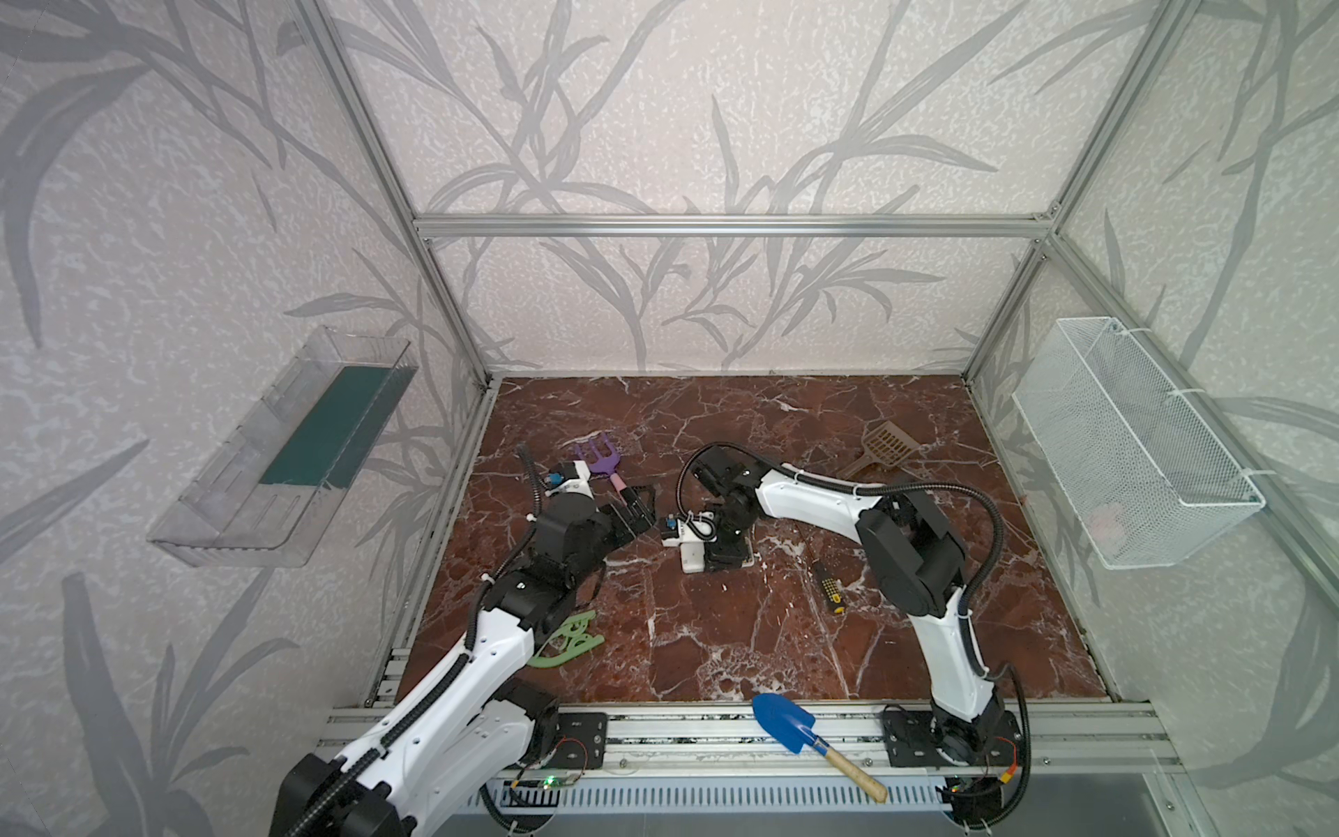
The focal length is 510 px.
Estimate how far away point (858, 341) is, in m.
1.232
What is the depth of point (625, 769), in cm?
73.5
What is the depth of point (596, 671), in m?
0.824
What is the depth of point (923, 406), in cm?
119.1
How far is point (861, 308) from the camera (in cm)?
115.6
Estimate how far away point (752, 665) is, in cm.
83.3
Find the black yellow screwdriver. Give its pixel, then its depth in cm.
(830, 587), 88.8 cm
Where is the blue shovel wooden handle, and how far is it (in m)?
(791, 724), 0.769 m
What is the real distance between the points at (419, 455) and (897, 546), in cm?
92.2
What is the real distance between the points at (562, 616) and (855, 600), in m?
0.531
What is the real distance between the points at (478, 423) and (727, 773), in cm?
88.1
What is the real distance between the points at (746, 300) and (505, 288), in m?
0.522
